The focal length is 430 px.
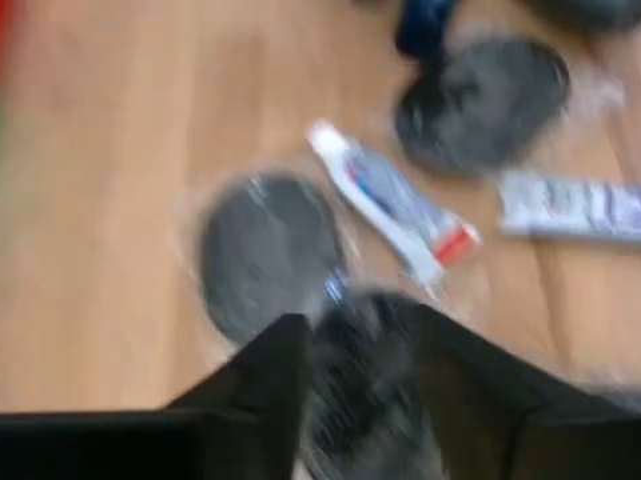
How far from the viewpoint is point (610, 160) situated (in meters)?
0.219

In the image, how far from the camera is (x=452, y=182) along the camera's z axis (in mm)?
231

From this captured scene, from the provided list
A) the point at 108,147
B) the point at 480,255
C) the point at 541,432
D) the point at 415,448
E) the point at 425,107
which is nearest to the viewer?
the point at 541,432

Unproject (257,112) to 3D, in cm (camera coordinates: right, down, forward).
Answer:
(-3.9, -7.8, 26.6)

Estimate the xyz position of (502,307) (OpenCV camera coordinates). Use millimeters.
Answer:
(86, 32, 205)

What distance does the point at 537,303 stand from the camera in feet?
0.667

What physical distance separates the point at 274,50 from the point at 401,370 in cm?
21.2

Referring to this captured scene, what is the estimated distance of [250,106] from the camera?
26.9 centimetres

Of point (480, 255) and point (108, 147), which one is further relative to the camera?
point (108, 147)

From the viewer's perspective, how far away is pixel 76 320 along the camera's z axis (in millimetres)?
238

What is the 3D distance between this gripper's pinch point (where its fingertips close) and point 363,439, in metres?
0.106

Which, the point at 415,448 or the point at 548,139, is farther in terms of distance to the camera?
the point at 548,139

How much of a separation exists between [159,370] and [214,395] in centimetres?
17.8

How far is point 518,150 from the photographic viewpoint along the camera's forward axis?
0.215m

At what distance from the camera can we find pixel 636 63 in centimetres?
23.7

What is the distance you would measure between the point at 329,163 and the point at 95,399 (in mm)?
173

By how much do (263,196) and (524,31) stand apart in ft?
0.595

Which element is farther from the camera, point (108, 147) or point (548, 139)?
point (108, 147)

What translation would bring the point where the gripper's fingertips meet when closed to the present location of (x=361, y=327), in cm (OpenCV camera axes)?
(1.1, 2.2, 9.9)

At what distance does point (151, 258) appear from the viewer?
0.799 ft

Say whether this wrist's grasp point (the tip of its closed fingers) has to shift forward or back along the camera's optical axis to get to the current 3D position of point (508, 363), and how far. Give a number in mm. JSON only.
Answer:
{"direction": "back", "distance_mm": 36}

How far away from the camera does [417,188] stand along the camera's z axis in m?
0.231

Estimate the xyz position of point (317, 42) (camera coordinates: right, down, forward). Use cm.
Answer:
(-0.2, -12.7, 27.7)

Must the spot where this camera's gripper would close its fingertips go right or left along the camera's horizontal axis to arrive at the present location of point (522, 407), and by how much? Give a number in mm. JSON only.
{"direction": "right", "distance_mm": 19}

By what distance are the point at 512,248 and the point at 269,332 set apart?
0.539 ft

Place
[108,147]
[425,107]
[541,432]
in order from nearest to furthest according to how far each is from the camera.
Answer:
[541,432] < [425,107] < [108,147]

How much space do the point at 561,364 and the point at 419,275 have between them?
0.242ft
